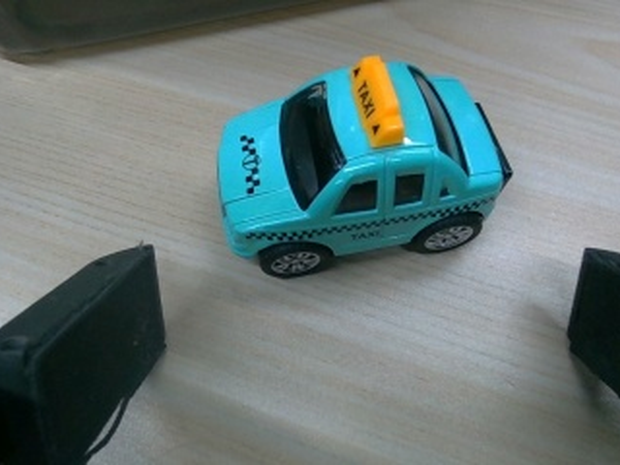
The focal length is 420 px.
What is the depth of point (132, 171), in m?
0.119
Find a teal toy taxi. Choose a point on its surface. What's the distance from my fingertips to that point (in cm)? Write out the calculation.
Where the fingertips would meet: pixel (360, 256), depth ~ 11.2 cm
Teal toy taxi: pixel (365, 167), depth ~ 8.1 cm
Ahead = object depth - fingertip depth = 8.1 - 11.2 = -3.1 cm
Right of the fingertips ~ -0.1 cm
Down from the fingertips ~ -1.9 cm
Distance = sqrt(ahead**2 + right**2 + down**2) = sqrt((-3.1)**2 + (-0.1)**2 + (-1.9)**2) = 3.6 cm
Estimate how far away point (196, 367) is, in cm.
9.4
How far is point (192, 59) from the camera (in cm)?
14.0
